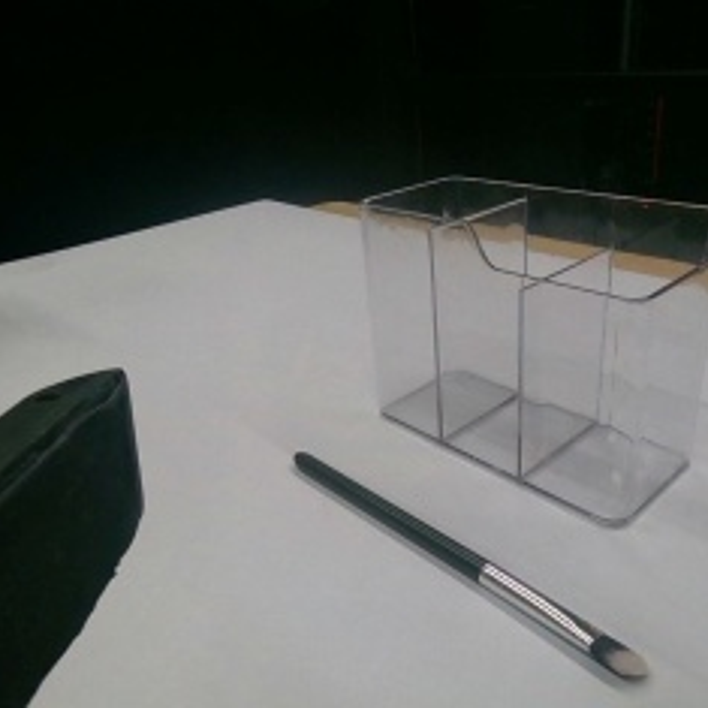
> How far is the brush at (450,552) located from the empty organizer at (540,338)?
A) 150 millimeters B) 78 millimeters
B) 78 millimeters
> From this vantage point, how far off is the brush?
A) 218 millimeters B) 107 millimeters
A) 218 millimeters
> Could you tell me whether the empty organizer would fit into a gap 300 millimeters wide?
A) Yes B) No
A) Yes
